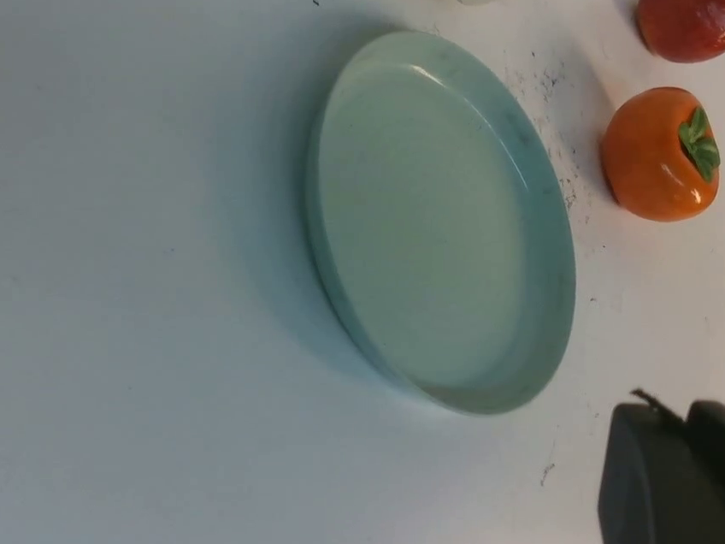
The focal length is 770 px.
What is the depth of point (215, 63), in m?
0.286
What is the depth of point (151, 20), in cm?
27.0
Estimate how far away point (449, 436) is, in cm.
33.4
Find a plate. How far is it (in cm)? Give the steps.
Position in the image: (441, 239)
Edges: (375, 39), (499, 412)
Span in the image = √((499 − 375)² + (412 − 39)²) = 393 px
True span ≈ 17.0 cm
Depth = focal length × true span ÷ span in the image = 770 × 17.0 ÷ 393 = 33.3 cm
